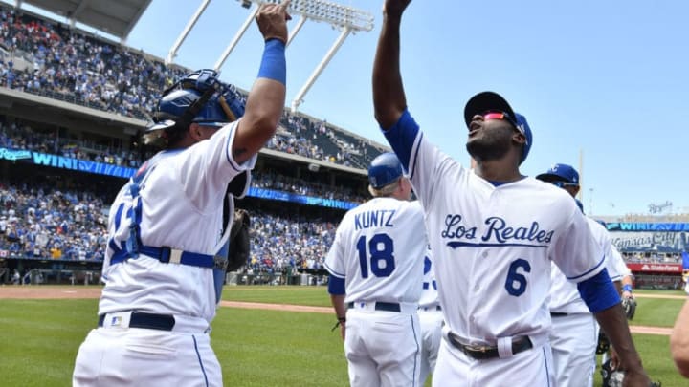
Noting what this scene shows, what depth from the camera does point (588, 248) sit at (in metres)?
3.25

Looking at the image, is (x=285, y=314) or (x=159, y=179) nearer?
(x=159, y=179)

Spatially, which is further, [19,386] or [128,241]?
[19,386]

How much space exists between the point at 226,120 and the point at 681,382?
8120 mm

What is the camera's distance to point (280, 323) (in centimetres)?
1484

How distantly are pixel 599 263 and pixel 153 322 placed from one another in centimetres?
225

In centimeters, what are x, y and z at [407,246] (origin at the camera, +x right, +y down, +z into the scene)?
(51, 43, 510)

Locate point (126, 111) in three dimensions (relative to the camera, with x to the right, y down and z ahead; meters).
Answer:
(-13.01, -4.92, 37.28)

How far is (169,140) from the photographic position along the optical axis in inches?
118

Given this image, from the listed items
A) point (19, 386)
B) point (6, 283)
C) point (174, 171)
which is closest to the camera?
point (174, 171)

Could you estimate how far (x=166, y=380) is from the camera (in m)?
2.55

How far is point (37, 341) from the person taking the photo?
1034 cm

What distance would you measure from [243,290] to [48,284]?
850cm

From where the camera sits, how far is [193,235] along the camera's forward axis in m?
2.69

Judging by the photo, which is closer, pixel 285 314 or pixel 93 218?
pixel 285 314

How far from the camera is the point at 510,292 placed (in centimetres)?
304

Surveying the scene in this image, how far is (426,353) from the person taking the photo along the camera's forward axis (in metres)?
5.95

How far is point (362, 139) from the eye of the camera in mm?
62375

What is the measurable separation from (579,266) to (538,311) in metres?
0.38

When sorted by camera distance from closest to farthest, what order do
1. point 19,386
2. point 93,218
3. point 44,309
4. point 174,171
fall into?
1. point 174,171
2. point 19,386
3. point 44,309
4. point 93,218

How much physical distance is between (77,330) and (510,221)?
36.0 feet

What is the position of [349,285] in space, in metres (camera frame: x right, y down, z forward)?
(0.04, 0.78, 5.28)

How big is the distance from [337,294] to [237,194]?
9.83 ft
